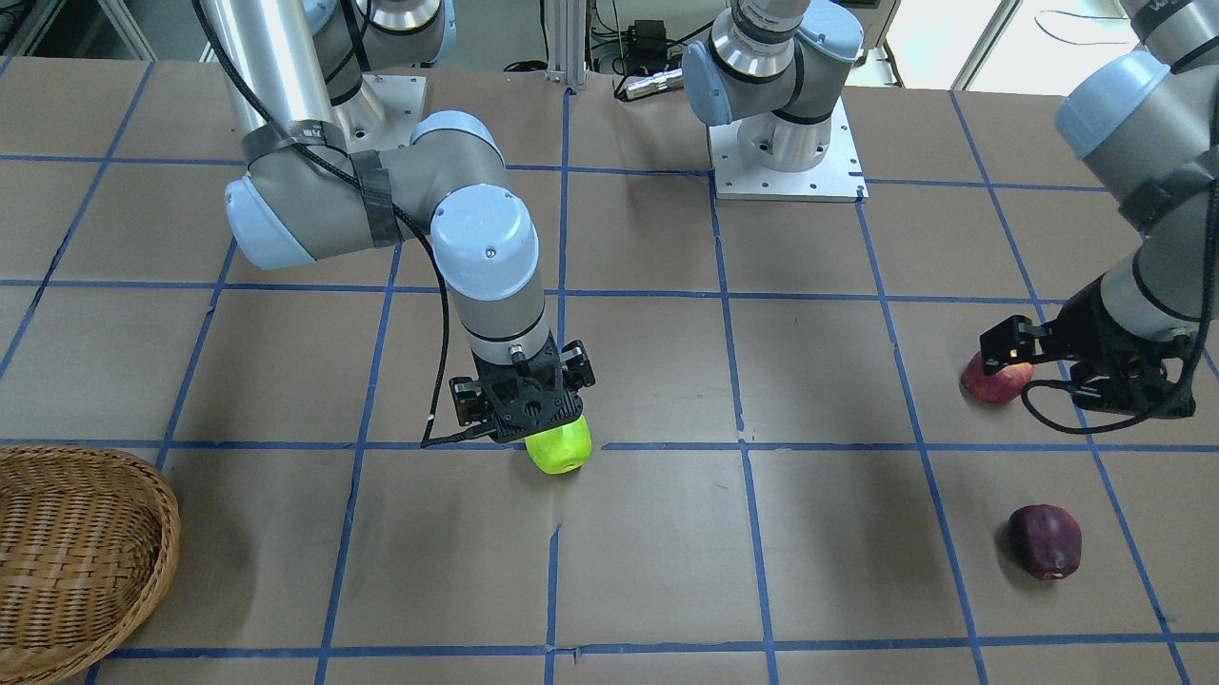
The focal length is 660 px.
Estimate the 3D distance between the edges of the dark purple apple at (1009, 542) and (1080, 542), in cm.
7.0
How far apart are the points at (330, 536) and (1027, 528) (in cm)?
81.5
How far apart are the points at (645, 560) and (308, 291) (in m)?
0.602
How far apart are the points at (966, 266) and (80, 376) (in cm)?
126.7
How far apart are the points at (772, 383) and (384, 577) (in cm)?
54.9
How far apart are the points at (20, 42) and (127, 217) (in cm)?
195.2
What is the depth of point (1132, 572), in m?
0.806
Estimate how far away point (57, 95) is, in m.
1.121
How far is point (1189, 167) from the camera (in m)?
0.451
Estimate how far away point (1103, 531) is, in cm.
83.0
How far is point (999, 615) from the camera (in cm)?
77.4
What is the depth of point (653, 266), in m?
1.001
